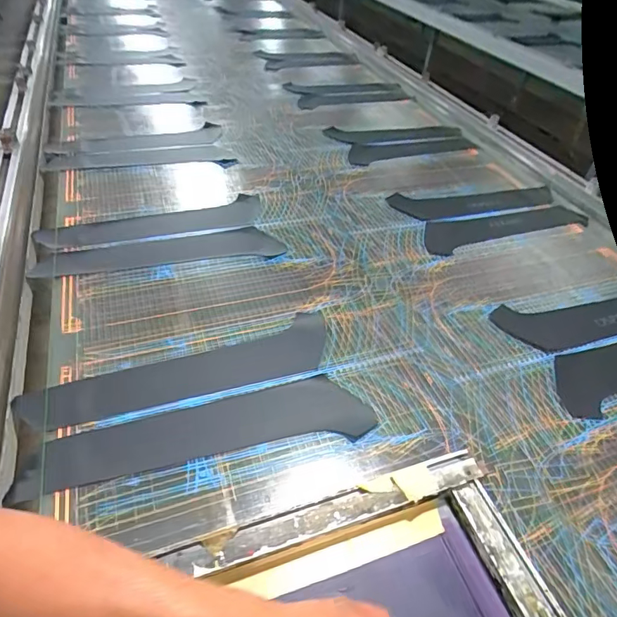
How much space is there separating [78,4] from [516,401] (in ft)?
8.094

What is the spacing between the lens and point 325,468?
556 mm

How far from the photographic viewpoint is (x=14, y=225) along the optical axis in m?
0.897

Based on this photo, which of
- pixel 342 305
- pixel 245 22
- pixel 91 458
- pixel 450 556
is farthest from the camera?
pixel 245 22

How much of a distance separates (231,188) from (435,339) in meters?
0.604

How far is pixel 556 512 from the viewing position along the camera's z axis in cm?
54.0

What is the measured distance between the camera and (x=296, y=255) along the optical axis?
876 millimetres

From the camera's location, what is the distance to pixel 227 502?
524 mm

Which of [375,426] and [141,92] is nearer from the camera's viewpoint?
[375,426]

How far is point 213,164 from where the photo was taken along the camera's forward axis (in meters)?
1.100

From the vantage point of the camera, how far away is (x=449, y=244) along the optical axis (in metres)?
0.939

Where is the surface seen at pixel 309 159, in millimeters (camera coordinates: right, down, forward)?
(3, -412, 1249)

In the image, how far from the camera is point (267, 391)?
63.8 cm

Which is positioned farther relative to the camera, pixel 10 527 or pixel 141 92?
pixel 141 92

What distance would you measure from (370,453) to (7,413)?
18.37 inches

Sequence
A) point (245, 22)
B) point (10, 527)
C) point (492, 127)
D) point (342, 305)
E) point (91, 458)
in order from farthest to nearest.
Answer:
point (245, 22) → point (492, 127) → point (342, 305) → point (91, 458) → point (10, 527)

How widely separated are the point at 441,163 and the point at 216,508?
1.071 meters

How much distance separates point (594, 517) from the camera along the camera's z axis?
53.7 centimetres

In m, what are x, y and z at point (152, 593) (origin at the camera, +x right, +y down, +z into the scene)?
(-0.103, 0.188, 0.296)

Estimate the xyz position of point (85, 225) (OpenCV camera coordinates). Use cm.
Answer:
(-44.2, -16.5, 89.3)

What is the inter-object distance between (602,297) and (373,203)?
50.5 cm

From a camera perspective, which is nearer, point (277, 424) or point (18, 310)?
point (277, 424)

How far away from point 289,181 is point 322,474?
74.5 cm
